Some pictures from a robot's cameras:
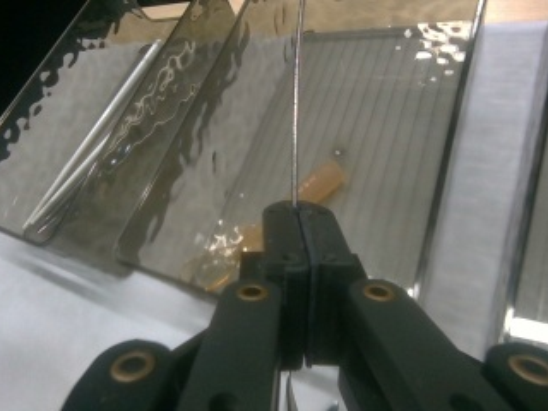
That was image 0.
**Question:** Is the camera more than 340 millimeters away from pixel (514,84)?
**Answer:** no

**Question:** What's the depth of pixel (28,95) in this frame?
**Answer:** 332 millimeters

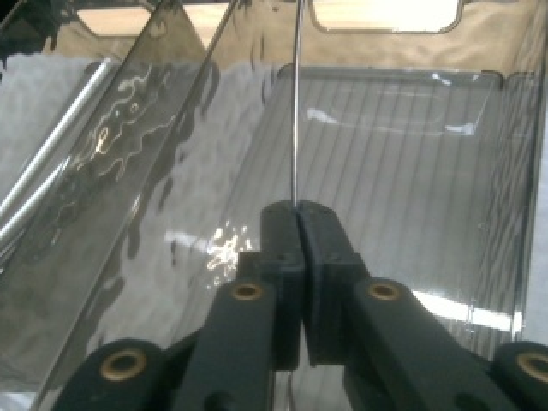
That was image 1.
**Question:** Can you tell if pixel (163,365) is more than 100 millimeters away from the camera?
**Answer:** no

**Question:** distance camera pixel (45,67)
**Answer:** 318 millimeters

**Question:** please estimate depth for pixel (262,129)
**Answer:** 261 millimeters

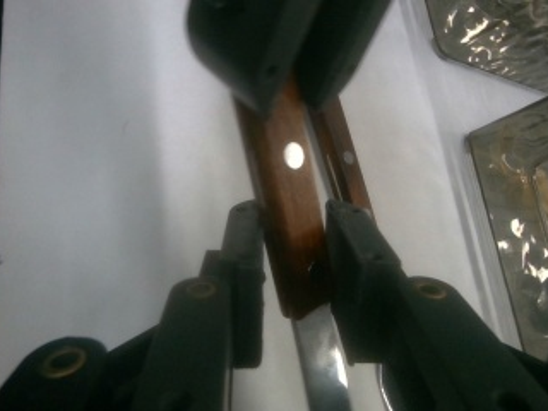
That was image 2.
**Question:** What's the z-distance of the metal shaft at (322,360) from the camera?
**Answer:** 79 millimeters

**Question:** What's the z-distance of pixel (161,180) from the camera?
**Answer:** 130 millimeters

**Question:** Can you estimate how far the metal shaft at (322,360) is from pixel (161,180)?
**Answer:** 83 millimeters

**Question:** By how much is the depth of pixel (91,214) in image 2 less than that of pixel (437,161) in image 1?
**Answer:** 102 millimeters

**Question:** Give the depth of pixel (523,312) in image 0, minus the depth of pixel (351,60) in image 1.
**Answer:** -71 millimeters

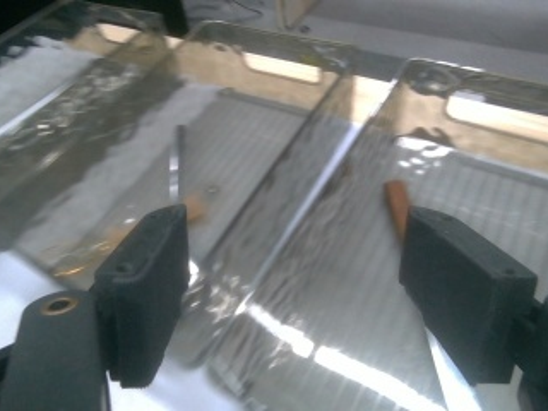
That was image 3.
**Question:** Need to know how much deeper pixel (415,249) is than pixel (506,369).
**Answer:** 21 millimeters

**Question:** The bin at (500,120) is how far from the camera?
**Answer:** 281 millimeters

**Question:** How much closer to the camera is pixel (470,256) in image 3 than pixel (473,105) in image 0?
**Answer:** 178 millimeters

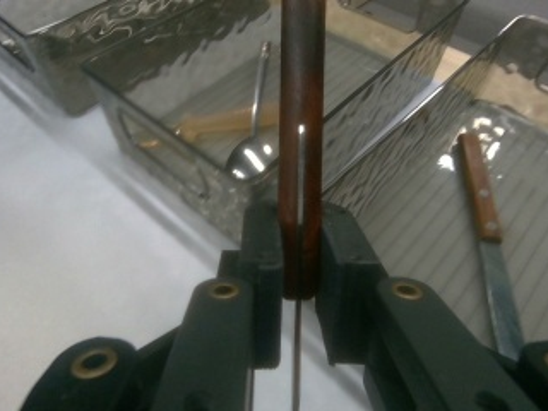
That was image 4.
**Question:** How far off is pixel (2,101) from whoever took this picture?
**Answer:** 326 millimeters

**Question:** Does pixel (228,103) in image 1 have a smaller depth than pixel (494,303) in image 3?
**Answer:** no

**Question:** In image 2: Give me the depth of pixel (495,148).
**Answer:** 224 millimeters

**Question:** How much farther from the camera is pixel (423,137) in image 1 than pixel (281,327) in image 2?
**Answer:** 86 millimeters

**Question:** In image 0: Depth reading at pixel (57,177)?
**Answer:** 366 millimeters

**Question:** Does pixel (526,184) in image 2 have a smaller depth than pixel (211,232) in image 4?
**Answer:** yes

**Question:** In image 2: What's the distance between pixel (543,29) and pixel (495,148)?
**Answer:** 85 millimeters

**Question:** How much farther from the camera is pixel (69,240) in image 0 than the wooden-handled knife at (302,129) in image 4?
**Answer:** 147 millimeters

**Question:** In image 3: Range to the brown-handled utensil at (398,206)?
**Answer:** 274 millimeters

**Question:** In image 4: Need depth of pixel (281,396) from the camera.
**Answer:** 197 millimeters

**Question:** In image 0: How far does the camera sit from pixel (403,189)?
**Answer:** 240 millimeters

